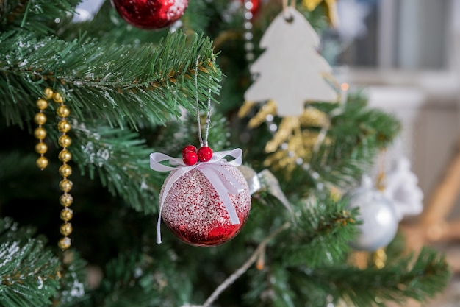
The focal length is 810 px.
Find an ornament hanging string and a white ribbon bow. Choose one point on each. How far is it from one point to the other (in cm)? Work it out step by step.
Ornament hanging string: at (198, 108), depth ≈ 54.7 cm
White ribbon bow: at (210, 174), depth ≈ 54.7 cm
Difference across the image ≈ 4.5 cm
Depth difference = 54.7 − 54.7 = 0.0 cm
Straight-line distance = √(difference across the image² + depth difference²) = √(4.5² + 0.0²) = 4.5 cm
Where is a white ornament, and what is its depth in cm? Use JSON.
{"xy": [290, 66], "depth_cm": 74.2}
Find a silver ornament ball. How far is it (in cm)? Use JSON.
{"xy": [373, 219], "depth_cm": 73.8}
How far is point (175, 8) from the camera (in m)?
0.601
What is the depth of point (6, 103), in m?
0.610
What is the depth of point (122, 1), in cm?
60.1
